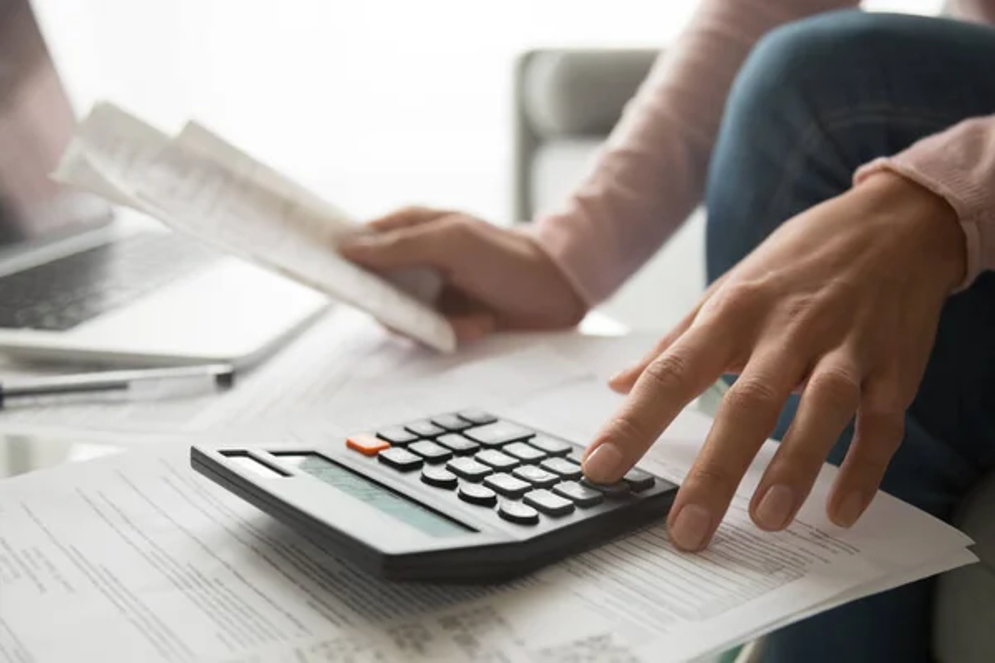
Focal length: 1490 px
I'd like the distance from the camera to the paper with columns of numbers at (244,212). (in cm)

62.1 centimetres

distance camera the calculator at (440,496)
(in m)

0.452 metres

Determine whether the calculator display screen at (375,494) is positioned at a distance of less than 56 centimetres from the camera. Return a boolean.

true

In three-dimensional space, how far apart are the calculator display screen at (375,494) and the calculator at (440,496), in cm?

2.0 centimetres

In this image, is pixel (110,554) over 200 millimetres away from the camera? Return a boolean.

true

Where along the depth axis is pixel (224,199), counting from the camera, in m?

0.617 metres

